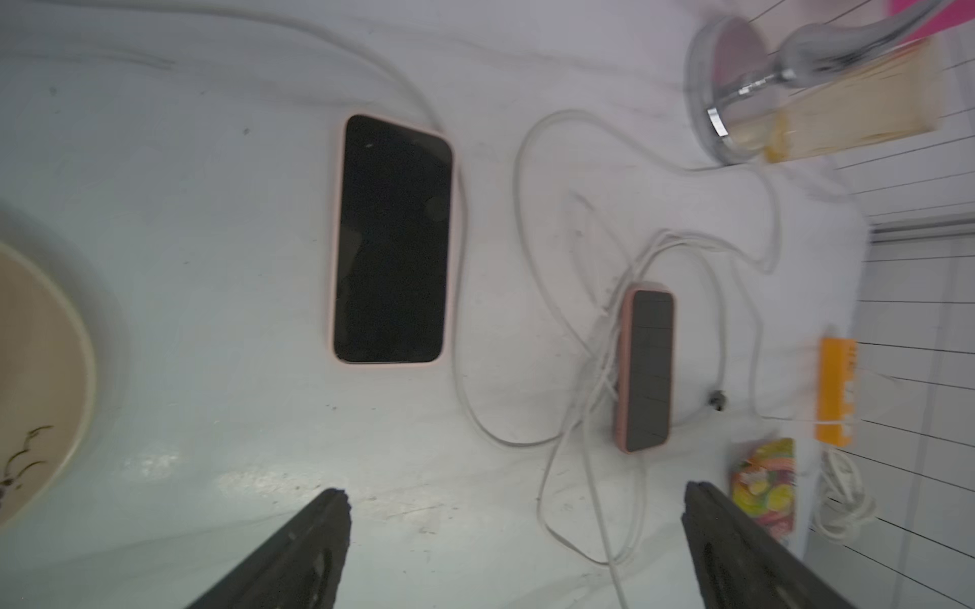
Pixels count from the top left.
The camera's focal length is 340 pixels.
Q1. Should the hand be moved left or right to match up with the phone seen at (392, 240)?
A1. Left.

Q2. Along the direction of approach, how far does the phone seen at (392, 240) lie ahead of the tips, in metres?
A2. 0.15 m.

